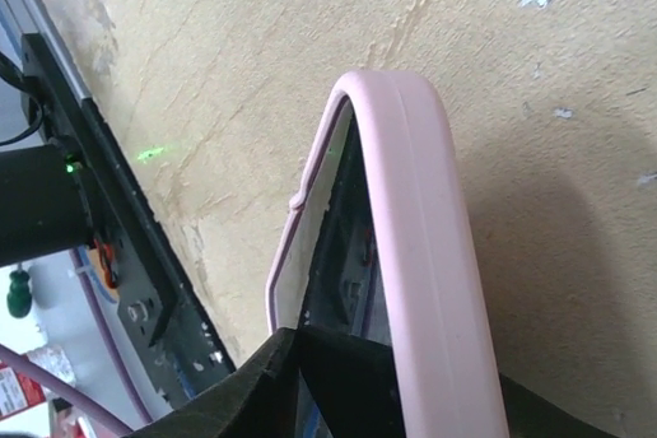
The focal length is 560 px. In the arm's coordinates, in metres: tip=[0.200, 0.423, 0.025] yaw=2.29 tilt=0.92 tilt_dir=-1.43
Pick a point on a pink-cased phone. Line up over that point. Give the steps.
Pink-cased phone: at (423, 284)
Spot straight below the gripper: (413, 313)
Error right in the image ~ 0.054 m
Error up in the image ~ 0.047 m
Image right, in the arm's axes = (cos(yaw), sin(yaw)) = (cos(2.29), sin(2.29)) = (-0.659, 0.752)
Image up, in the arm's axes = (-sin(yaw), cos(yaw)) = (-0.752, -0.659)
Move = error right * image right + error up * image up = 0.054 * (-0.659, 0.752) + 0.047 * (-0.752, -0.659) = (-0.071, 0.010) m
Target = tip + move = (0.200, 0.423) + (-0.071, 0.010) = (0.129, 0.433) m
Length of the move = sqrt((-0.071)**2 + 0.010**2) = 0.072 m
Lined up before the move (within 0.02 m)? 0.072 >= 0.02, so no
